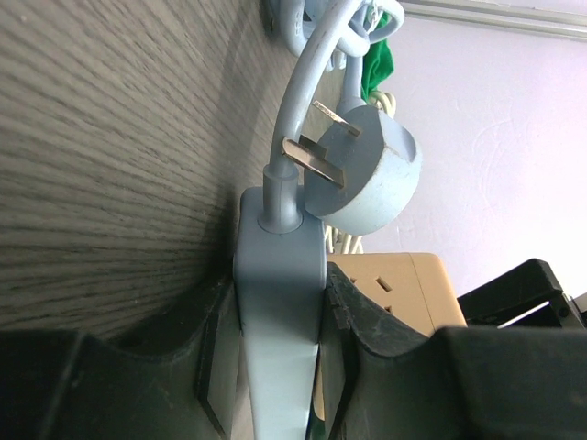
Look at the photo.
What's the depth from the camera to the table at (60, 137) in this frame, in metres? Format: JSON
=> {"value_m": 0.054}
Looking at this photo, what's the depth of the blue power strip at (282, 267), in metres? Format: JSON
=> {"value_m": 0.111}
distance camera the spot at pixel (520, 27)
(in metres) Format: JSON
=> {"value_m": 0.716}
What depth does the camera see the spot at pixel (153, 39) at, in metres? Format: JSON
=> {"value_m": 0.071}
